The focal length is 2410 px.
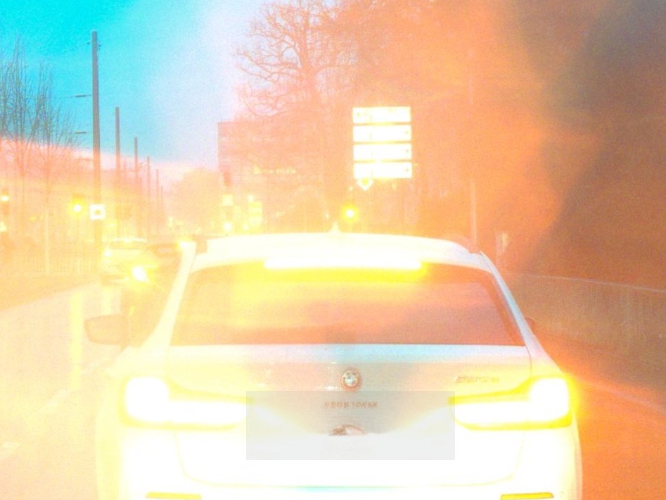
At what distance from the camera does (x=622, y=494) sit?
8177mm

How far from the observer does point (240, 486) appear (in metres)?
8.14

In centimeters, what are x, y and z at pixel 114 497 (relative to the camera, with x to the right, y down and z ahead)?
(-77, 86, 843)

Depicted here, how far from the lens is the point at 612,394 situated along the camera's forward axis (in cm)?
823

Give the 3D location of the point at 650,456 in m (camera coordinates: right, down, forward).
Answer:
(1.06, 0.68, 8.08)

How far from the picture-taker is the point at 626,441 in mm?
8286

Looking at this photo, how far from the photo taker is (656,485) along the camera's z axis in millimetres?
8178

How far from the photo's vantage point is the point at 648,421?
26.9 feet

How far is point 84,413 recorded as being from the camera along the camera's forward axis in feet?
26.7

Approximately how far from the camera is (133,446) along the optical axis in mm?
8277

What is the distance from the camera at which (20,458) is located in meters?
8.16

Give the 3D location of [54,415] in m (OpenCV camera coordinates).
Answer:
(-0.95, 0.57, 8.23)
